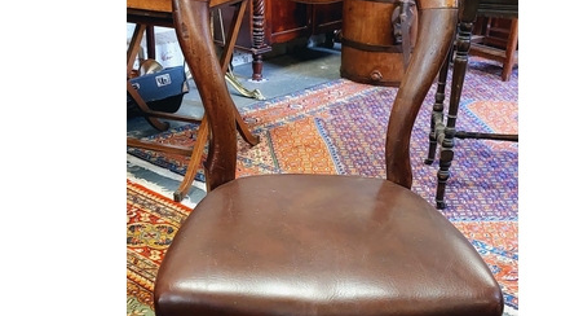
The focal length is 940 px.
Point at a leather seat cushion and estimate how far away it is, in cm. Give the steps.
Pixel: (323, 266)
Opposite edges: (166, 255), (491, 276)
Apparent span = √((491 - 166)² + (276 - 255)²) = 326 px
Physical span ≈ 48.5 cm
Depth = focal length × physical span / apparent span = 940 × 48.5 / 326 = 139.8 cm
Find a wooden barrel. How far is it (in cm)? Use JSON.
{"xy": [376, 36], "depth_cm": 316.2}
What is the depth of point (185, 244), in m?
1.421
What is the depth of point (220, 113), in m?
1.566
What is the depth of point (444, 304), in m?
1.379
